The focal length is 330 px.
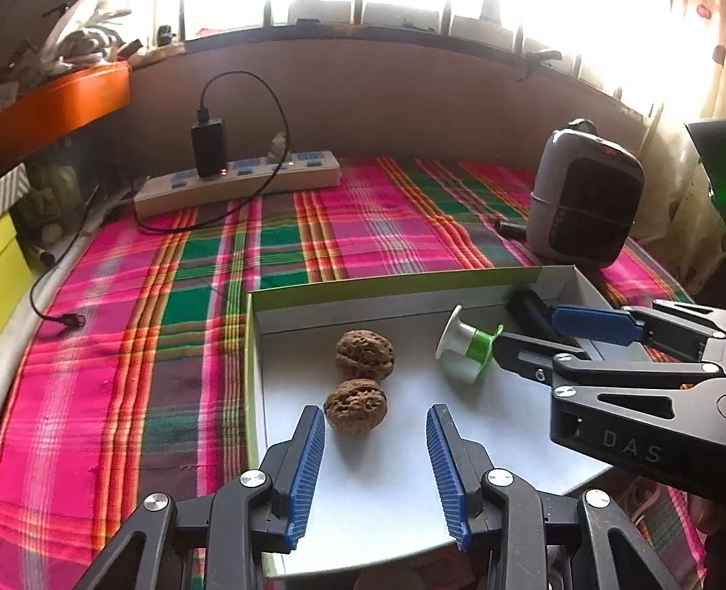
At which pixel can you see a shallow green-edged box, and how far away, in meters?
[483, 281], 0.214 meters

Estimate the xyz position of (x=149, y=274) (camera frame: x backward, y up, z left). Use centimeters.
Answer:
(-24.7, 2.3, 18.5)

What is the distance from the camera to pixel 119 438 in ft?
0.450

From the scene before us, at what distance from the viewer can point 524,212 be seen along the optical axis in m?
0.384

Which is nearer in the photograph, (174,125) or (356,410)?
(356,410)

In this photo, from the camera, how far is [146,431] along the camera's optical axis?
144 mm

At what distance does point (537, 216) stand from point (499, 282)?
10.9 cm

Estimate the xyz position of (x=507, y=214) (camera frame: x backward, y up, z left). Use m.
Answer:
(-0.368, 0.100, -0.173)

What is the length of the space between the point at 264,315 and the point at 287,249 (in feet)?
0.321

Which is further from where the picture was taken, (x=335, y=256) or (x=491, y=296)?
(x=335, y=256)

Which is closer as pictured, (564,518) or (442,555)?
(564,518)

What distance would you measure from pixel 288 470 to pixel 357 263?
0.199 meters

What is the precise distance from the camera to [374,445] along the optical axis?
150 mm

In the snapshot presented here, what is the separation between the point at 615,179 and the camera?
22.5 centimetres

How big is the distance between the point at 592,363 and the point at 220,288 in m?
0.236

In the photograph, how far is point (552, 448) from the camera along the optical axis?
0.486 ft

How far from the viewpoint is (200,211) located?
0.337 metres

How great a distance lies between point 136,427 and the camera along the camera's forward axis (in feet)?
0.476
